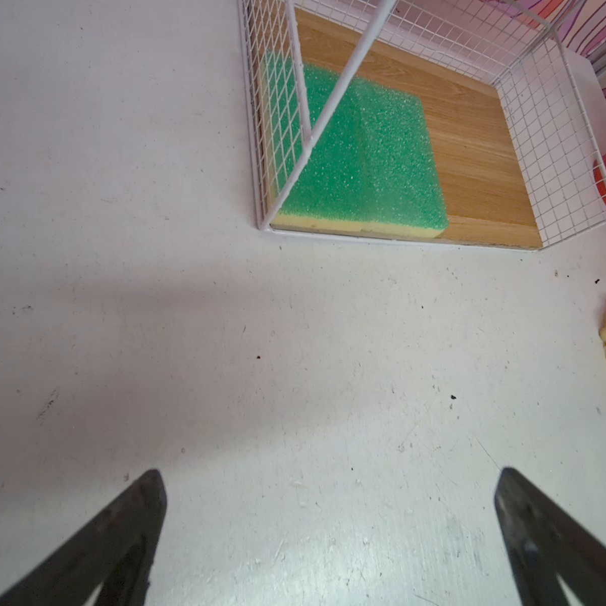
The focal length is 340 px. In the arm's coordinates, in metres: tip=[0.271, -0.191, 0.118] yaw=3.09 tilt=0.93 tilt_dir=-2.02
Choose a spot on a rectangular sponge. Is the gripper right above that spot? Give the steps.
Rectangular sponge: at (368, 186)
Where the gripper would land: (239, 462)
Gap right in the picture ≈ 0.065 m
Gap up in the picture ≈ 0.165 m
Picture right, in the arm's axes = (cos(yaw), sin(yaw)) = (cos(3.09), sin(3.09)) = (-0.999, 0.052)
Picture up, in the arm's axes = (-sin(yaw), cos(yaw)) = (-0.052, -0.999)
Move = gap right × picture right + gap up × picture up = 0.065 × (-0.999, 0.052) + 0.165 × (-0.052, -0.999) = (-0.074, -0.161) m
Goal = tip + move = (0.271, -0.191) + (-0.074, -0.161) = (0.197, -0.352) m
Length of the move = √((-0.074)² + (-0.161)²) = 0.177 m
Lined up (within 0.02 m)? 0.177 ≥ 0.02, so no
